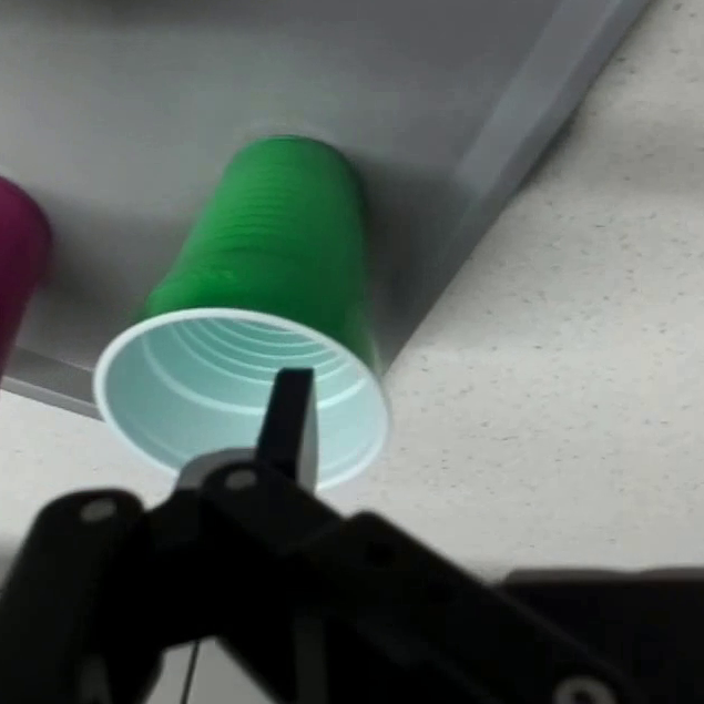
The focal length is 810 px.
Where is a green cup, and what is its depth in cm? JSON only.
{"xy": [254, 309], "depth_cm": 22.5}
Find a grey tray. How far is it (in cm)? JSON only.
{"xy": [397, 34], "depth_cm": 29.1}
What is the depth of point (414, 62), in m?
0.298
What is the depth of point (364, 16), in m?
0.287
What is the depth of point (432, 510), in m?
0.503
